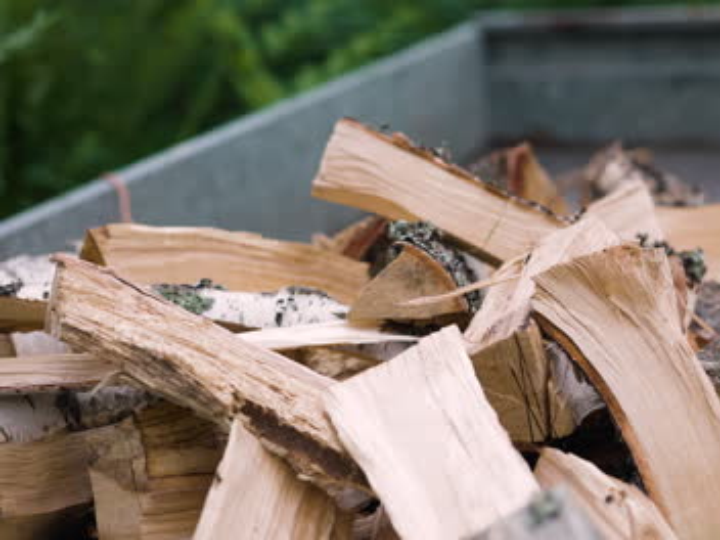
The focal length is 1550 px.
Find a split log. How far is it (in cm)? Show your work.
Position in the image: (199, 367)
Endpoints: (56, 281), (363, 481)
Apparent size = √((363 - 56)² + (481 - 281)²) = 366 px
Physical size ≈ 27.0 cm
Depth = focal length × physical size / apparent size = 1550 × 27.0 / 366 = 114.3 cm
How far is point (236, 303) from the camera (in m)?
1.299
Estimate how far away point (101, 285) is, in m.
1.176
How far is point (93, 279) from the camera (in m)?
1.176
